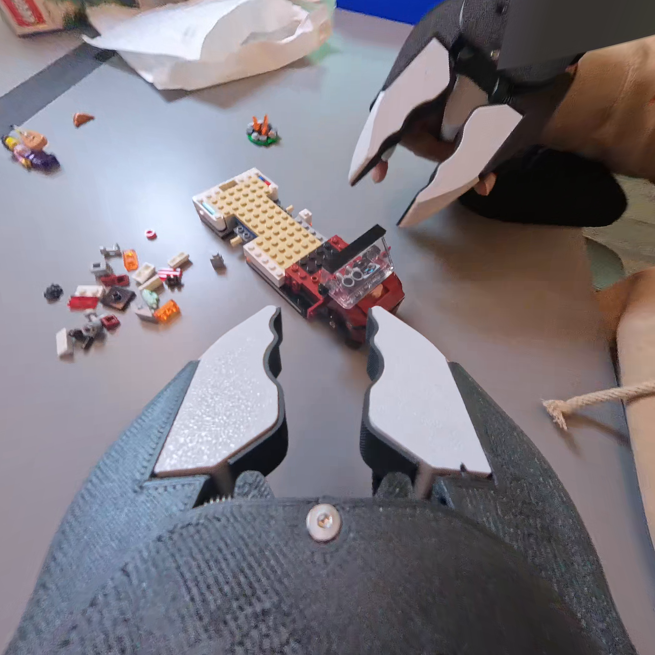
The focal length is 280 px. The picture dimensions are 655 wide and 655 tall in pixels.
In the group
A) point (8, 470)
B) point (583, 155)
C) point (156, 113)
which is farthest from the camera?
point (156, 113)

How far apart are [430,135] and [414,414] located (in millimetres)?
233

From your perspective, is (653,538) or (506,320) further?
(506,320)

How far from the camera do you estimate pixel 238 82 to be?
1.146 ft

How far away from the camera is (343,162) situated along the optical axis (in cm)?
30.0

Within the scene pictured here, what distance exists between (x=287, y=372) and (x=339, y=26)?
577mm

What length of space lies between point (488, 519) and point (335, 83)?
0.478 m

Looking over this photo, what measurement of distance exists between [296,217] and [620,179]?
229.4cm

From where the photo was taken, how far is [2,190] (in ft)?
0.773

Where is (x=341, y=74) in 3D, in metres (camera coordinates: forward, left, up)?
(0.386, -0.019, 0.344)

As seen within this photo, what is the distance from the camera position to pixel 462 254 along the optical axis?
257 millimetres

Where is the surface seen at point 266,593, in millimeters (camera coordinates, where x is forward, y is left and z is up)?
(41, 9, -39)

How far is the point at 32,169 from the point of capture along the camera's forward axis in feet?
0.819

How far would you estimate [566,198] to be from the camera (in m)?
0.276

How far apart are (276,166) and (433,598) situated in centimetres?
32.3

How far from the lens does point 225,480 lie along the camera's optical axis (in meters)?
0.063

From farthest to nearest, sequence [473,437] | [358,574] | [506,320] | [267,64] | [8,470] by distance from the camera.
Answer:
[267,64] → [506,320] → [8,470] → [473,437] → [358,574]

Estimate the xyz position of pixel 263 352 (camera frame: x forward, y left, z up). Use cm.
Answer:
(9.6, 2.2, -0.9)

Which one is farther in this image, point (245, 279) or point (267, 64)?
point (267, 64)

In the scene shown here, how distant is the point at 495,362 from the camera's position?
21.0cm

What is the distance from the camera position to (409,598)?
0.136 feet

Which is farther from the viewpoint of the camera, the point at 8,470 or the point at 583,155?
the point at 583,155

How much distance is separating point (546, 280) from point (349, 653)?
11.82 inches
